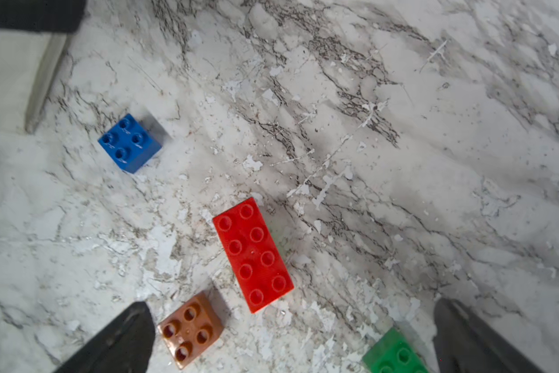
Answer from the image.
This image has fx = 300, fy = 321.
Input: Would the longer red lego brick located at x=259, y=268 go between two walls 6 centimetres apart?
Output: yes
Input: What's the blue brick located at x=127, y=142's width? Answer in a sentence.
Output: A grasp on the blue brick located at x=127, y=142 requires a jaw opening of about 3.6 centimetres.
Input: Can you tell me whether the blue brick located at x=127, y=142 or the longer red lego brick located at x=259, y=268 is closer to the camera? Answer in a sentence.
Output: Of the blue brick located at x=127, y=142 and the longer red lego brick located at x=259, y=268, the camera is closer to the longer red lego brick.
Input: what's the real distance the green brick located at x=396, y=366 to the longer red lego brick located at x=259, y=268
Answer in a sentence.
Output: The vector from the green brick located at x=396, y=366 to the longer red lego brick located at x=259, y=268 has a length of 11.1 centimetres.
